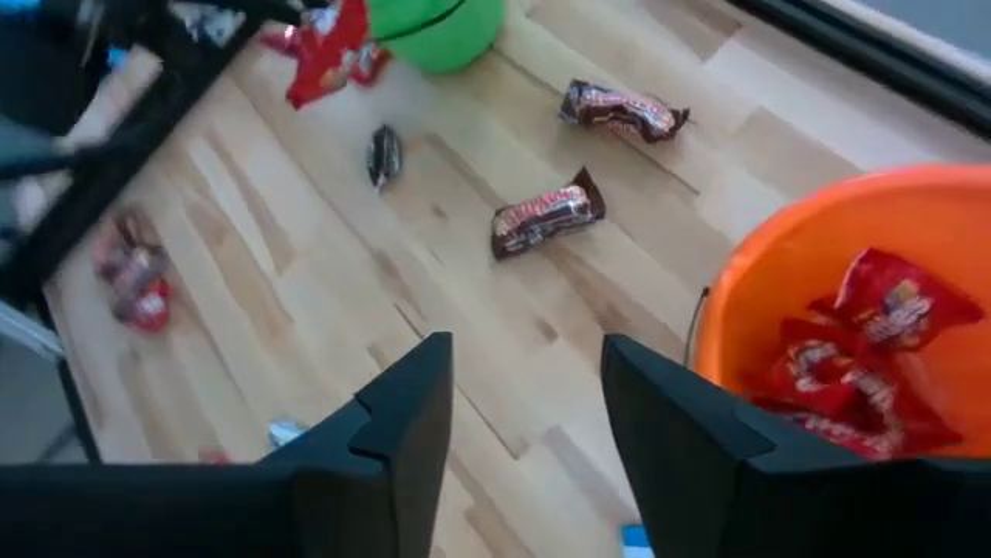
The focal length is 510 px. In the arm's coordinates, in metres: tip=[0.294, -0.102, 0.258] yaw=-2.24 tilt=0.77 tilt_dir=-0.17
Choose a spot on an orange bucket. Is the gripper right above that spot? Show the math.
Orange bucket: at (774, 279)
Where the gripper would land: (673, 408)
Offset right in the picture: about 0.064 m
Offset up in the picture: about 0.058 m
Picture right, in the arm's axes = (cos(yaw), sin(yaw)) = (cos(-2.24), sin(-2.24)) = (-0.620, -0.784)
Picture up, in the arm's axes = (-sin(yaw), cos(yaw)) = (0.784, -0.620)
Move = offset right * picture right + offset up * picture up = 0.064 * (-0.620, -0.784) + 0.058 * (0.784, -0.620) = (0.006, -0.086) m
New position = tip + move = (0.294, -0.102) + (0.006, -0.086) = (0.300, -0.188) m
Distance to move = sqrt(0.006^2 + (-0.086)^2) = 0.086 m
Lined up (within 0.02 m)? 0.086 >= 0.02, so no
